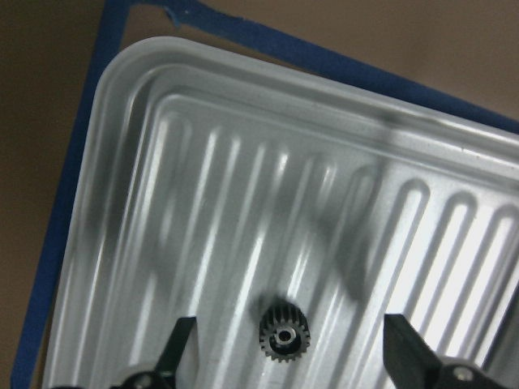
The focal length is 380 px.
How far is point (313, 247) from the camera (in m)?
0.16
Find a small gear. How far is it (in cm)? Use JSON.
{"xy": [284, 326], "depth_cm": 15.5}
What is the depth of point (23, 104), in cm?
15.5
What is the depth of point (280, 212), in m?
0.16
